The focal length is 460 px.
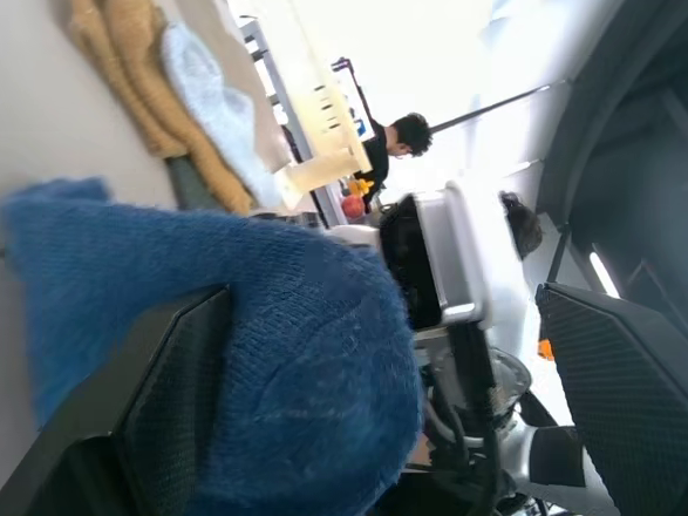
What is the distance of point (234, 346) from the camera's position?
0.09 m

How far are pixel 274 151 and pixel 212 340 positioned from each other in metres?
0.51

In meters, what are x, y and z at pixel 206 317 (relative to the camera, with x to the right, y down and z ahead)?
(-0.025, 0.011, 0.085)

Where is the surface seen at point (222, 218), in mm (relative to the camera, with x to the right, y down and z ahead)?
(-26, -8, 97)

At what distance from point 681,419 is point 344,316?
0.06 m

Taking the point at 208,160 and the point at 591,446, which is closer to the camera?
the point at 591,446

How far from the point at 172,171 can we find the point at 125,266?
177 mm

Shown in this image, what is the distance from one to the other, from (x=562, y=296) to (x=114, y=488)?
8.4 centimetres

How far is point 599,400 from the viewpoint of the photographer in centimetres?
7.7

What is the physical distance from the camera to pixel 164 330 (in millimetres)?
73

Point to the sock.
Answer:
(272, 334)

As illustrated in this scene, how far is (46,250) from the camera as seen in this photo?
10.5 cm

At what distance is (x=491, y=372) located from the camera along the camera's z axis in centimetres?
13.4

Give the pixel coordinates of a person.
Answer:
(394, 133)

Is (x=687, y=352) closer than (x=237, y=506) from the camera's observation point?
Yes

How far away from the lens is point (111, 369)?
6.5cm

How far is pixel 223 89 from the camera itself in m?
0.33

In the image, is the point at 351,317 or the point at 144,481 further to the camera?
the point at 351,317

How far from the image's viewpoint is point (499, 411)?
0.14 meters
